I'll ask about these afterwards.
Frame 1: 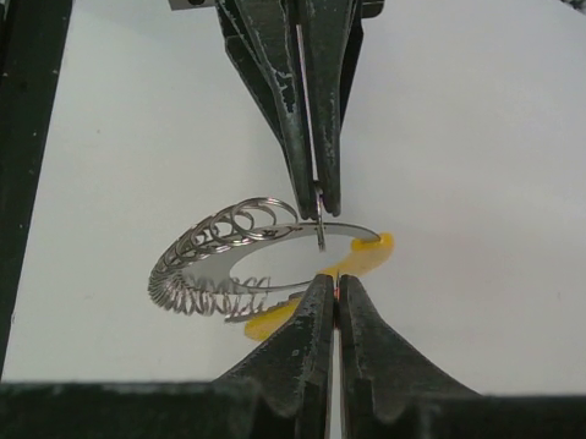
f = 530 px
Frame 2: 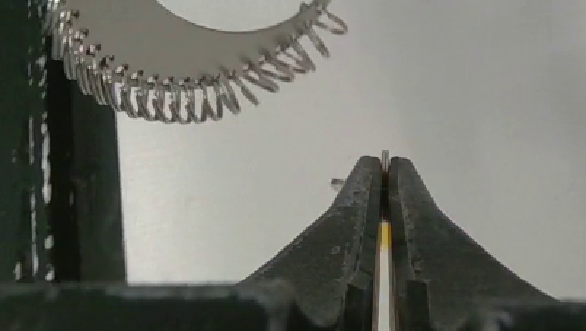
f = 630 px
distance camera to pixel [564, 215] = 343 mm.
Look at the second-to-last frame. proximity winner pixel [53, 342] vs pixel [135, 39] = Pixel [53, 342].
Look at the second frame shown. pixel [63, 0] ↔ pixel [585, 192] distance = 297 mm.
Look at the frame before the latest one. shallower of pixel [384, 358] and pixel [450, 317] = Pixel [384, 358].
